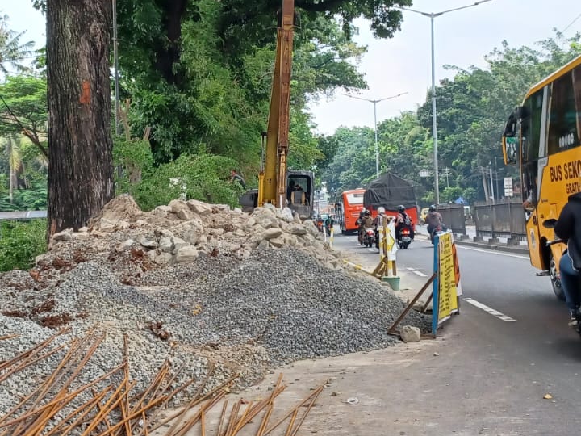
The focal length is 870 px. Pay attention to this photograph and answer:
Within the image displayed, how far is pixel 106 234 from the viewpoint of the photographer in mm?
12647

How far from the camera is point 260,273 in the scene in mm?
10954

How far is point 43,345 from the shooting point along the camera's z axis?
6747 millimetres

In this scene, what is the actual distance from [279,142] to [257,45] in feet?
40.7

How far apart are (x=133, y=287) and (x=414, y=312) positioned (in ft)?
11.2

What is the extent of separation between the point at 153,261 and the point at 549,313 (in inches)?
206

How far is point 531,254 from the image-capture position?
13428 millimetres

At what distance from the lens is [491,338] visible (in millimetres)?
9538

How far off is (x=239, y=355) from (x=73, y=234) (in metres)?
5.36

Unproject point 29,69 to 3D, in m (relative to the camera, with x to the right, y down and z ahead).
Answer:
(-12.87, -7.28, 42.04)

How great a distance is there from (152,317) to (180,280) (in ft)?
7.62

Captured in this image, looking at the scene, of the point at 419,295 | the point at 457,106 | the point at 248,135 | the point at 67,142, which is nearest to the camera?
the point at 419,295

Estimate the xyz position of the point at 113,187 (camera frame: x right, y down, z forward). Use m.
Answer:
(-2.83, -0.49, 13.83)

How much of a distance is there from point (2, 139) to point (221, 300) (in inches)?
1603

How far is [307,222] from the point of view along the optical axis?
598 inches

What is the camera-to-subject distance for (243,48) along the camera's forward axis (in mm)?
25564

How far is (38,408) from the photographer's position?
542 cm

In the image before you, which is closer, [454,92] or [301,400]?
[301,400]

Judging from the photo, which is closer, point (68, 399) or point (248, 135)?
point (68, 399)

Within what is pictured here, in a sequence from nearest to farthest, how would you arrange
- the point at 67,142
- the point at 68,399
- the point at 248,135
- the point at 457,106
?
the point at 68,399, the point at 67,142, the point at 248,135, the point at 457,106

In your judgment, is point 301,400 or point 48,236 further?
point 48,236

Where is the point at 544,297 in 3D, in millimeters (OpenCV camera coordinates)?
(3782, 1161, 13483)

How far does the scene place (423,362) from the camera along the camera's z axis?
8234 millimetres
